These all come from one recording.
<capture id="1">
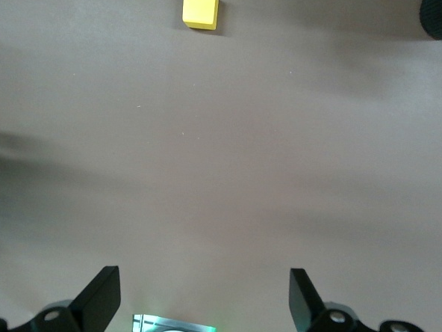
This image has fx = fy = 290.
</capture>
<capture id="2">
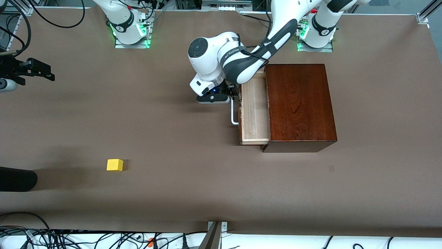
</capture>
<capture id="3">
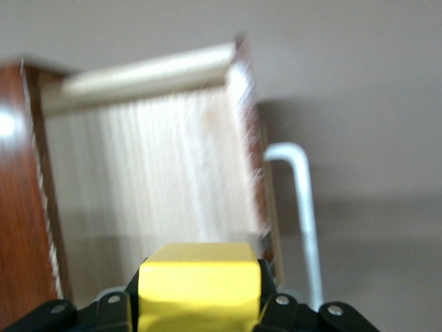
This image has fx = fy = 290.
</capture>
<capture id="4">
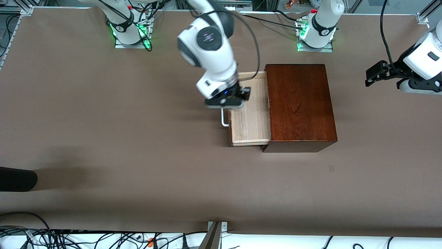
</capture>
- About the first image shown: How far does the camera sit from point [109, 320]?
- 13.5cm.
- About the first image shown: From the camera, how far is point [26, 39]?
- Estimated at 53.3cm.
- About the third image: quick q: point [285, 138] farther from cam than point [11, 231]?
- yes
